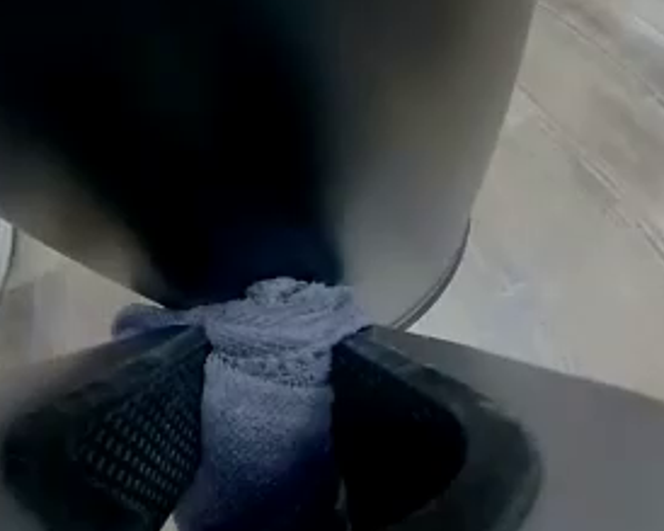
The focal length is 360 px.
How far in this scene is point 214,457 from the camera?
0.101 meters

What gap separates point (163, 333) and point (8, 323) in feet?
0.937

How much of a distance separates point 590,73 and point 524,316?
0.728ft

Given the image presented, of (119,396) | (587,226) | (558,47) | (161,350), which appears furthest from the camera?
(558,47)

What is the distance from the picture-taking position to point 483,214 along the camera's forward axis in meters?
0.240

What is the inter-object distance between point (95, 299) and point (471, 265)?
0.269 metres

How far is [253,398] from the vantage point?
94 mm

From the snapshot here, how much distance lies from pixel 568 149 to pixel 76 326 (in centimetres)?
39.1

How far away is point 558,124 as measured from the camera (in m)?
0.253

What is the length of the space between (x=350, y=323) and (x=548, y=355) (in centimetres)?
16.1

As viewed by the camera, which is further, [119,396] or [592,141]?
[592,141]

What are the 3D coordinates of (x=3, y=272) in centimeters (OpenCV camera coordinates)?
(-30.0, 2.9, 27.2)

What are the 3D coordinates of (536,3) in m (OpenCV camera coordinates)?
(0.229, -0.252, 0.301)

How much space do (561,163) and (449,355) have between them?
0.225 metres

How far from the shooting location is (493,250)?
0.232m

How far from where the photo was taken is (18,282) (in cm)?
27.2

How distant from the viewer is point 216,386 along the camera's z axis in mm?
97

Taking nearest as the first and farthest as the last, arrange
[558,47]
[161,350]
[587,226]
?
[161,350]
[587,226]
[558,47]

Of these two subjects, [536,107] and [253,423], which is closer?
[253,423]

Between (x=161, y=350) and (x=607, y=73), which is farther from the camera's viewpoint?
(x=607, y=73)

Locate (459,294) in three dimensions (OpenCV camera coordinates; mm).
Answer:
(76, 19, 226)

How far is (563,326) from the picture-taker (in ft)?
0.689

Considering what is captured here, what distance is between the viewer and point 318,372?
3.79 inches
